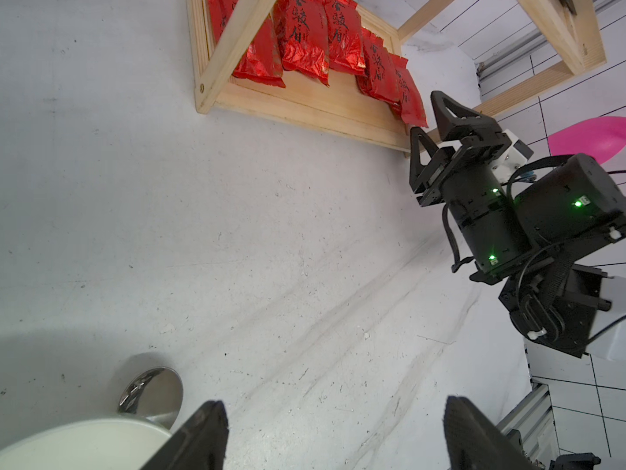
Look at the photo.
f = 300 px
Estimate depth: the red tea bag at pixel column 258, row 67. (in m) About 0.26 m from the camera.
Estimate the vertical offset, in the gripper frame, from the end-effector axis to the red pouch at pixel column 340, row 8. (in m) That's 0.16 m up, gripper frame.
Calculate the end-effector-frame translation, excluding approach, that aligns the gripper with the red tea bag at pixel column 258, row 67. (in m) You'd go 0.06 m left and 0.10 m up.
